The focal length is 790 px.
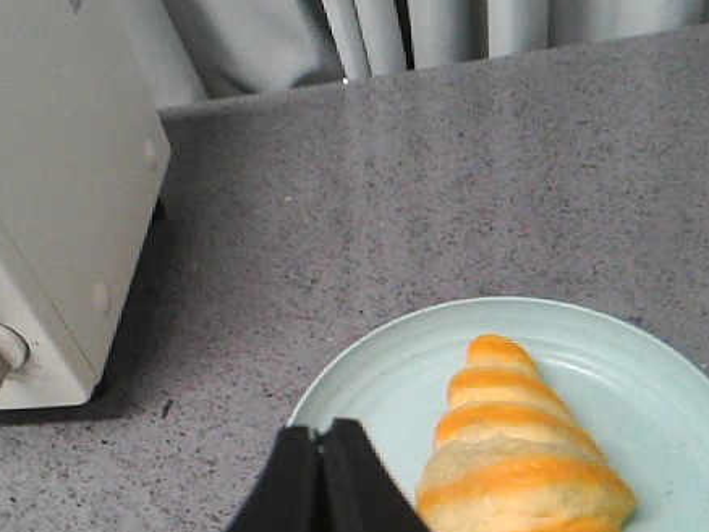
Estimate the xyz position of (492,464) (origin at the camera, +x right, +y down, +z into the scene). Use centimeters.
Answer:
(5.3, 7.6, 30.5)

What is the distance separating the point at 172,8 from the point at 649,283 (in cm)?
39.2

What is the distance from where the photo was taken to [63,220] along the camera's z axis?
1.195ft

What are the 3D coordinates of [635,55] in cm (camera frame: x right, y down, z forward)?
(19.7, -14.8, 56.8)

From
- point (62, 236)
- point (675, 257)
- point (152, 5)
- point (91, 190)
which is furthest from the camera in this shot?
point (152, 5)

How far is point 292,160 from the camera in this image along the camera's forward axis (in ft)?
1.791

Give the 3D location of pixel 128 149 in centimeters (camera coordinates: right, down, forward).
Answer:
(-12.8, -6.6, 44.7)

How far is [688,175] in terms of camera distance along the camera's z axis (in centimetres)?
47.2

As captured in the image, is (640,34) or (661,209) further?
(640,34)

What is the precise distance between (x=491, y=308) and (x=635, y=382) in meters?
0.073

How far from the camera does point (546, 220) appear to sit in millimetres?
464

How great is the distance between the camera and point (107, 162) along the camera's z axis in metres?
0.417

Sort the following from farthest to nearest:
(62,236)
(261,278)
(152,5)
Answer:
(152,5), (261,278), (62,236)

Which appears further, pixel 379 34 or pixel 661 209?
pixel 379 34

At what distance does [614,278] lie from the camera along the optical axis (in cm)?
42.5

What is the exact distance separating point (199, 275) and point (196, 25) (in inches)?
8.86

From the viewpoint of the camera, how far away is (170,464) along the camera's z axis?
38.6 centimetres

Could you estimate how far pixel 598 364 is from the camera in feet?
1.231

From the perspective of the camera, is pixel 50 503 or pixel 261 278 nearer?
pixel 50 503

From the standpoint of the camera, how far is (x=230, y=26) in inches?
23.51

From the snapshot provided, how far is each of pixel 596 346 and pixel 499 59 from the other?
290 mm

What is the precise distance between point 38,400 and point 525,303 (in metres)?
0.243

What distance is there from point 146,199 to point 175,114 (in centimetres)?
16.9
